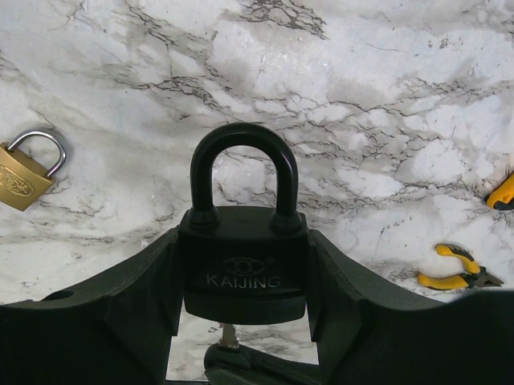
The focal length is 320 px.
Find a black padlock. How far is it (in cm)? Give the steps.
Pixel: (245, 253)
Edges: (180, 224), (306, 224)
Apparent size = 306 − 180 = 126 px
Real size ≈ 5.4 cm
Distance from the camera = focal length × real size ÷ apparent size = 320 × 5.4 ÷ 126 = 13.7 cm
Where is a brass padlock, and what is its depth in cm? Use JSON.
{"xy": [26, 180], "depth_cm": 20.3}
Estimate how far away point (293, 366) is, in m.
0.18
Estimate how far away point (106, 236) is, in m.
0.25
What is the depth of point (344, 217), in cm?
30.5
